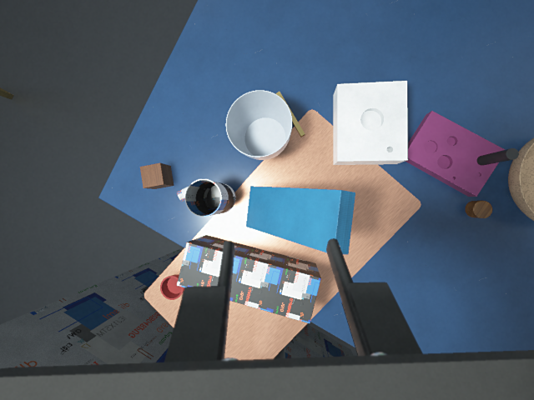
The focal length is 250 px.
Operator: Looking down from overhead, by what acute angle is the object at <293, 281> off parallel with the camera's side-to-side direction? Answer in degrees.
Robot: 13°
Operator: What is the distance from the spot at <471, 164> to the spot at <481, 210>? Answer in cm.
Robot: 9.2 cm
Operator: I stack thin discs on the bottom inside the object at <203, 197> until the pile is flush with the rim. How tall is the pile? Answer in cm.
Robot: 11.1 cm
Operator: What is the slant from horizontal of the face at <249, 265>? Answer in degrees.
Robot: 0°
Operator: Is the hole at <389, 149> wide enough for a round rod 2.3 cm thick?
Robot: no
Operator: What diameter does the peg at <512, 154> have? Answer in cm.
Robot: 2.0 cm
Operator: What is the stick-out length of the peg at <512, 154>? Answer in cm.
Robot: 6.8 cm
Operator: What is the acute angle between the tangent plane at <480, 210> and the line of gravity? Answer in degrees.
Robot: 89°
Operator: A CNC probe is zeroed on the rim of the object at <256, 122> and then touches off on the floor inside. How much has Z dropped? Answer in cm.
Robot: 10.6 cm
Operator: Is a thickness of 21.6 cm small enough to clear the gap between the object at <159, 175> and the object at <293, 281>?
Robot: no
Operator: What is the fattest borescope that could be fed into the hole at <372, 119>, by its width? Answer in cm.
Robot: 4.4 cm
